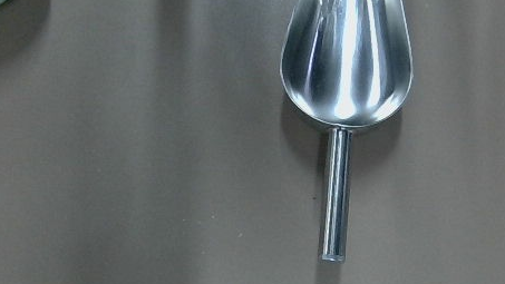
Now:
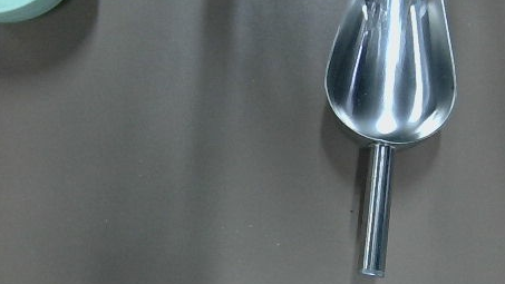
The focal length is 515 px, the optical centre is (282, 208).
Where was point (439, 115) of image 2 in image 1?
[397, 98]
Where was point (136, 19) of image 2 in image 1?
[89, 11]
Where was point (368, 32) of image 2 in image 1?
[324, 18]
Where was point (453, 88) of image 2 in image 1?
[409, 70]
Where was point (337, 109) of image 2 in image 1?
[294, 95]
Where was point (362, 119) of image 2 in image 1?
[320, 105]
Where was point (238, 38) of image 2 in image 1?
[193, 27]
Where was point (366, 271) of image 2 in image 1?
[326, 256]
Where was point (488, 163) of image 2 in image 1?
[450, 145]
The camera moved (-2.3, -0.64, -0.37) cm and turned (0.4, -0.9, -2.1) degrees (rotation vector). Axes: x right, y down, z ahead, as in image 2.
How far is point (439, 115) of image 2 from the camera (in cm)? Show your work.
In image 1: (397, 98)
Lens distortion: small
Corrected for the turn = (397, 98) rotated by (-0.4, 0.9, 2.1) degrees = (409, 106)
Disparity in x = 409 - 439 = -30 px
Pixels from centre = 409 - 282 = 127 px
Depth = (focal length * move right - pixels from centre * move ahead) / disparity = (515 * (-2.3) - 127 * (-0.37)) / (-30) = (-1184.5 - (-46.99)) / (-30) = -1137.51 / (-30) = 37.9 cm
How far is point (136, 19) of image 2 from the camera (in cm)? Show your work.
In image 1: (89, 11)
Lens distortion: small
Corrected for the turn = (89, 11) rotated by (-0.4, 0.9, 2.1) degrees = (106, 9)
Disparity in x = 106 - 136 = -30 px
Pixels from centre = 106 - 282 = -176 px
Depth = (focal length * move right - pixels from centre * move ahead) / disparity = (515 * (-2.3) - (-176) * (-0.37)) / (-30) = (-1184.5 - 65.12) / (-30) = -1249.62 / (-30) = 41.7 cm
